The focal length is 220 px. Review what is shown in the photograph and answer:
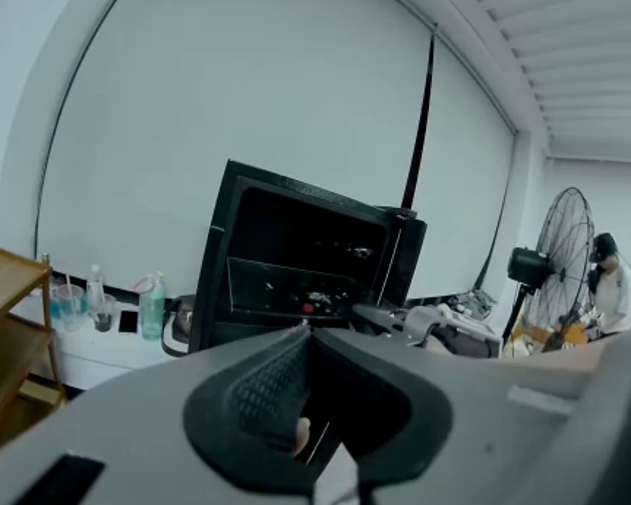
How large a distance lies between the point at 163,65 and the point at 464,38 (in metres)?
2.137

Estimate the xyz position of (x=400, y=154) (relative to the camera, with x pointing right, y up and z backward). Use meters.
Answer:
(0.500, 0.556, -1.158)

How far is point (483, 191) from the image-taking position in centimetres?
176.2

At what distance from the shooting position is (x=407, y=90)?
1.074 meters

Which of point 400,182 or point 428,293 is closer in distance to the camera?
point 400,182

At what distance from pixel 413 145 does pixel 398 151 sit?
145 millimetres

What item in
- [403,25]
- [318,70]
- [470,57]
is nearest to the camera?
[318,70]

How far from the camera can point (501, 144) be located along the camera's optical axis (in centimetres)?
184.9

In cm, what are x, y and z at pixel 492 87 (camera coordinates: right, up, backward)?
(179.6, 155.1, -148.5)

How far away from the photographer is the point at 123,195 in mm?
638

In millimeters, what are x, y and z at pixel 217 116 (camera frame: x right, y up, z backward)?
(-381, 523, -708)

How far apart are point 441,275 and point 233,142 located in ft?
5.641

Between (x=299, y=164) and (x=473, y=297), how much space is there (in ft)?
7.325

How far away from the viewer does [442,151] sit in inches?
52.39

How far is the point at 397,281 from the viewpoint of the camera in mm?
460

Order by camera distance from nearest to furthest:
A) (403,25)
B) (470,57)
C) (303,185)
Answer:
(303,185) → (403,25) → (470,57)

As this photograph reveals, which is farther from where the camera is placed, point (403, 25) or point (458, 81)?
point (458, 81)

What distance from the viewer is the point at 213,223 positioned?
317 mm

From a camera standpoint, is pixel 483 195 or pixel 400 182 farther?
pixel 483 195

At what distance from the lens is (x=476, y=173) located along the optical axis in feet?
5.350

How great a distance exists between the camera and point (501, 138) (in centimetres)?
182.7

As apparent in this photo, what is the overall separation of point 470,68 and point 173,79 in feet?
7.498

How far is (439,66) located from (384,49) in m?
0.596
